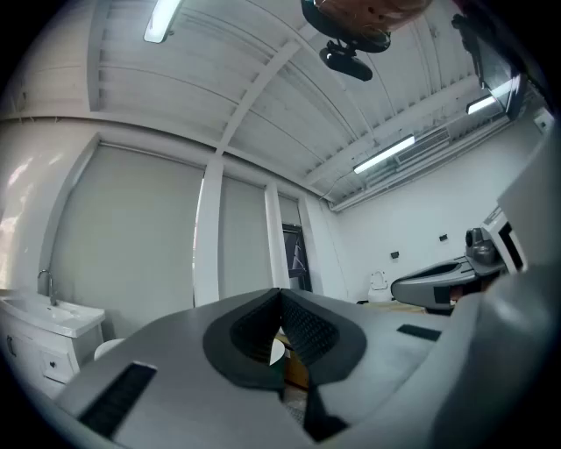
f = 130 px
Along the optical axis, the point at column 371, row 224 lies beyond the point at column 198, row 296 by 1.8 meters.
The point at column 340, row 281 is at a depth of 2.5 meters.
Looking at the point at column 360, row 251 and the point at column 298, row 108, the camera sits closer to the point at column 298, row 108.
